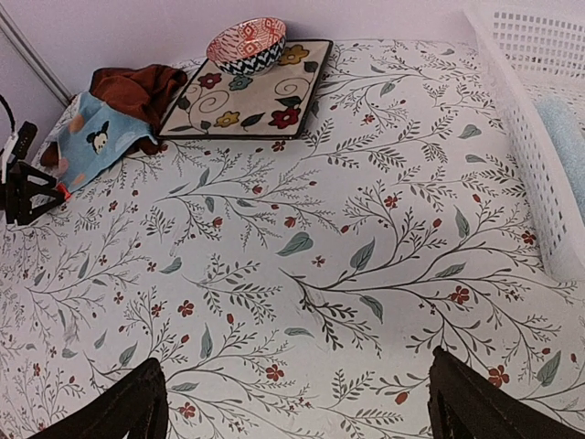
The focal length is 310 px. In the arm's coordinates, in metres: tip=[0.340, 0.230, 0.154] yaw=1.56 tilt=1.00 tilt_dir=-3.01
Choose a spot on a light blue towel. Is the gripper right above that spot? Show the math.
Light blue towel: at (558, 116)
Where the gripper would land: (340, 380)
Offset right in the picture ≈ 0.229 m
Offset up in the picture ≈ 0.173 m
Picture right, in the arm's axes = (cos(yaw), sin(yaw)) = (cos(1.56), sin(1.56)) = (0.011, 1.000)
Picture up, in the arm's axes = (-sin(yaw), cos(yaw)) = (-1.000, 0.011)
Move = offset right × picture right + offset up × picture up = 0.229 × (0.011, 1.000) + 0.173 × (-1.000, 0.011) = (-0.170, 0.231) m
Target = tip + move = (0.340, 0.230) + (-0.170, 0.231) = (0.170, 0.461) m
Distance to move = √((-0.170)² + 0.231²) = 0.287 m
Lined up (within 0.02 m)? 0.287 ≥ 0.02, so no
